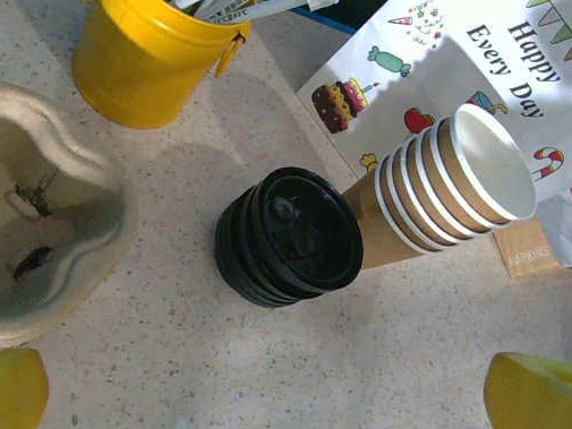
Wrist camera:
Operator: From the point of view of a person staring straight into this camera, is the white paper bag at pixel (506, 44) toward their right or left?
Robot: Left.
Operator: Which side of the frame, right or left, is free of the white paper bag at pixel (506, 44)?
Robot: Left.
